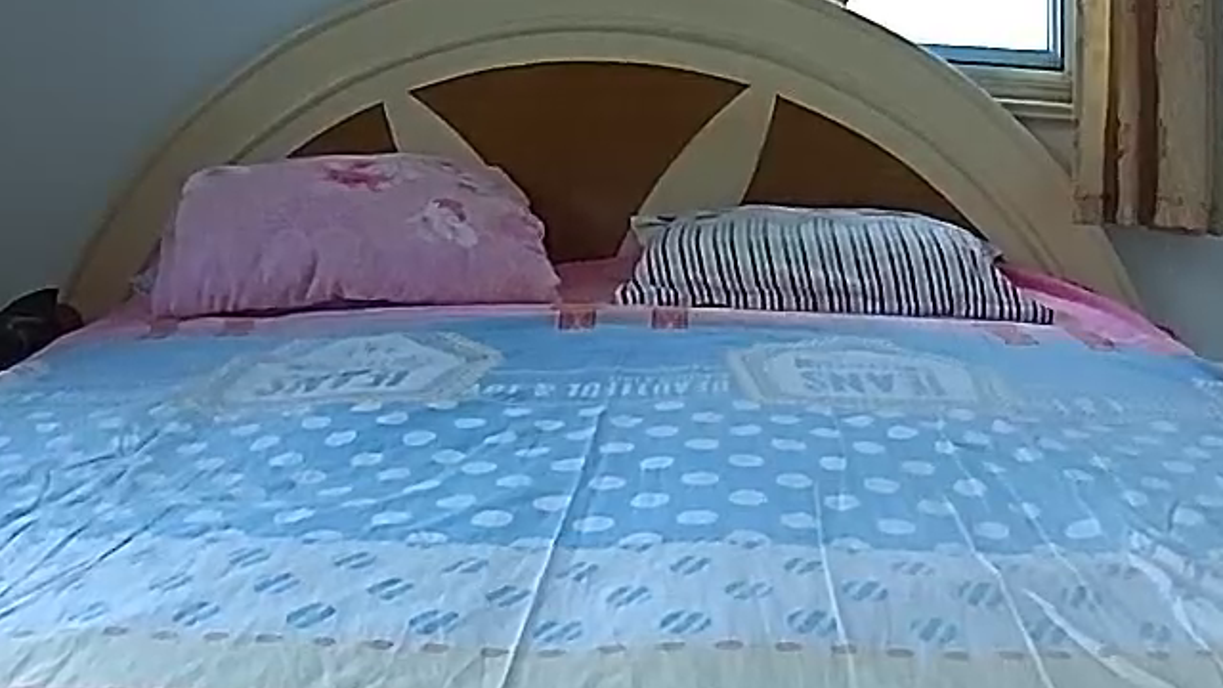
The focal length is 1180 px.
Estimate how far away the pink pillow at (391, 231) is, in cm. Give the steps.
Physical size ≈ 55.7 cm
Opposite edges: (164, 241), (540, 225)
Apparent size = √((540 − 164)² + (241 − 225)²) = 376 px
Depth = focal length × physical size ÷ apparent size = 1180 × 55.7 ÷ 376 = 174.8 cm
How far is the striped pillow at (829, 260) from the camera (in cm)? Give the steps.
Physical size ≈ 53.3 cm
Opposite edges: (641, 252), (999, 268)
Apparent size = √((999 − 641)² + (268 − 252)²) = 358 px
Depth = focal length × physical size ÷ apparent size = 1180 × 53.3 ÷ 358 = 175.7 cm
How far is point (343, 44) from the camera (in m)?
1.927
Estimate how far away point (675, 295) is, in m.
1.679
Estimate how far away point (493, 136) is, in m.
1.959
